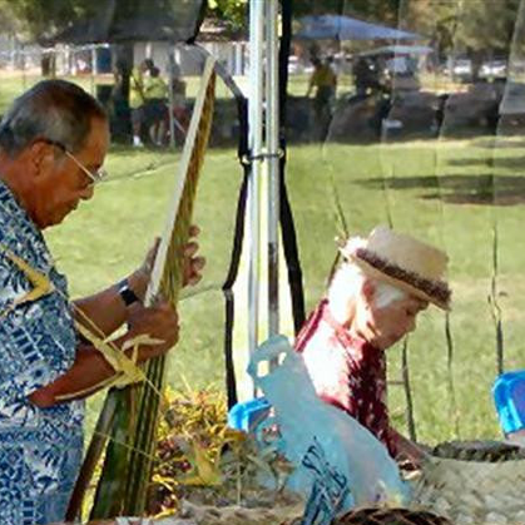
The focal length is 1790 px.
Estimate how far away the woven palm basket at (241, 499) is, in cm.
342.0
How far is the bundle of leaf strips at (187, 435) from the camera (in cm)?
438.3
